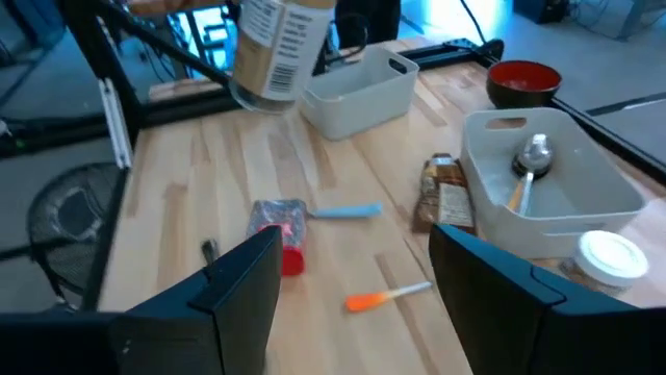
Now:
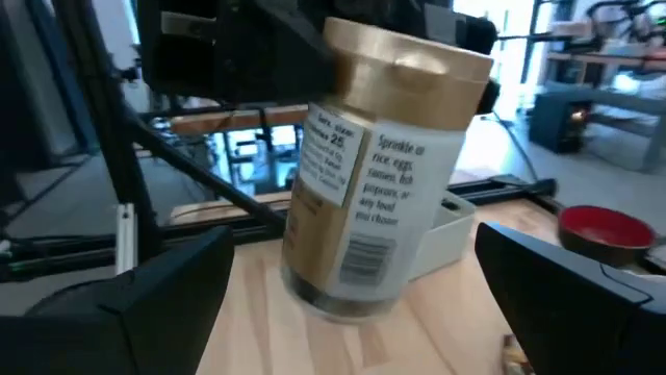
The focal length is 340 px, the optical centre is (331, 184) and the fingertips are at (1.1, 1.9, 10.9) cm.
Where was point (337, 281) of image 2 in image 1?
[267, 89]
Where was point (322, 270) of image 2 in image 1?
[258, 84]
